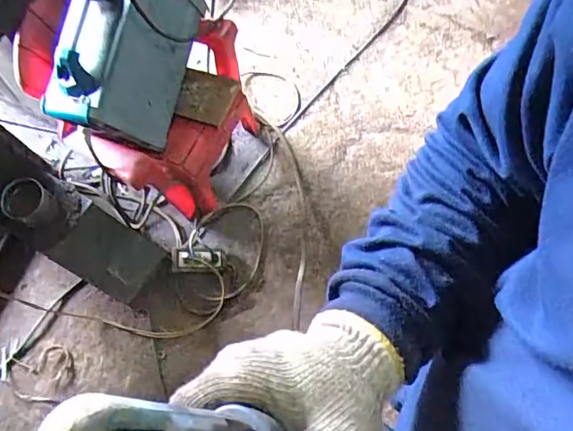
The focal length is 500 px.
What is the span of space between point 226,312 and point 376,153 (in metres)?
0.604

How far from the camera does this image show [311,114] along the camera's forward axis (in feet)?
4.751

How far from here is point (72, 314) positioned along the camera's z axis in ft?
4.176

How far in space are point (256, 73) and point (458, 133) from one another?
1.244 meters

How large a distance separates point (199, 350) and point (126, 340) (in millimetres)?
198

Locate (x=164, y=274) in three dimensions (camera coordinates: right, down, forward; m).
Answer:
(-0.301, 0.146, 1.245)

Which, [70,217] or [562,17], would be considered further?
[70,217]

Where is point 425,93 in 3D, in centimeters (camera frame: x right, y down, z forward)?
(41.3, -36.3, 148.8)

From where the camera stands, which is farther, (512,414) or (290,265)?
(290,265)

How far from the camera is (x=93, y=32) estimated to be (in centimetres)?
98.0

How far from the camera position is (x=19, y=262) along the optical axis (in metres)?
1.295

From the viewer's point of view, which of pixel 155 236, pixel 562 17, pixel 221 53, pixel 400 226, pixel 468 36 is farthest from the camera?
pixel 468 36

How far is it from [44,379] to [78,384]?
0.084 meters

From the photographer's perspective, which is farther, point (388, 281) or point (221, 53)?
point (221, 53)

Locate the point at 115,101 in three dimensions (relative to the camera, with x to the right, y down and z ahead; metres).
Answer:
(-0.354, -0.235, 1.036)

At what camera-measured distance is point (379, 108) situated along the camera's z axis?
4.822ft

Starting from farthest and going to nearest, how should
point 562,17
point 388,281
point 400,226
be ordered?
point 400,226
point 388,281
point 562,17

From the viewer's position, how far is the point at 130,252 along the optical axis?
1.185 meters

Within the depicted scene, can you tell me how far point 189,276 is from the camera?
125.9 cm

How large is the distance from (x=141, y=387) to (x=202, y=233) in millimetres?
404

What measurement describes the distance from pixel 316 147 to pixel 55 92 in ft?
2.268

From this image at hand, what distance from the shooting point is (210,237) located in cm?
129.9

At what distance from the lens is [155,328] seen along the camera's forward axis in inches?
49.15
